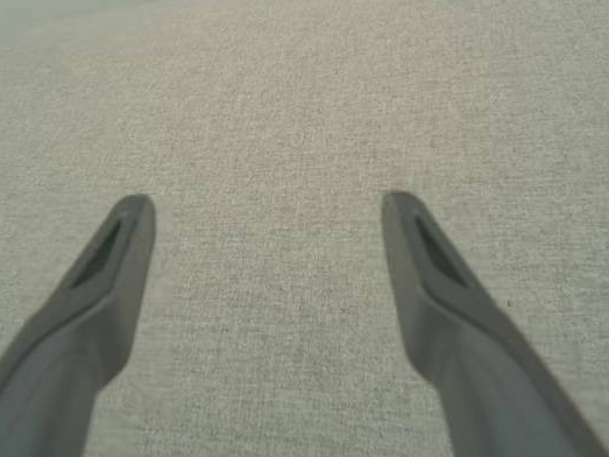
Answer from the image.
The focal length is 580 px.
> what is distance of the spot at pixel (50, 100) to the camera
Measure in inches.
Around 15.2 in
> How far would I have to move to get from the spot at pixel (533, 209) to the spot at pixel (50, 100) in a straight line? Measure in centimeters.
Around 31.8 cm
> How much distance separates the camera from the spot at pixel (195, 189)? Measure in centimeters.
Around 29.3 cm
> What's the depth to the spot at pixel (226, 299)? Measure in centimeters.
Around 24.9 cm
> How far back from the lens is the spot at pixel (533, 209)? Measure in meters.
Around 0.247 m
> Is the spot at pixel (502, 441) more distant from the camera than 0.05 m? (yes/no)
Yes
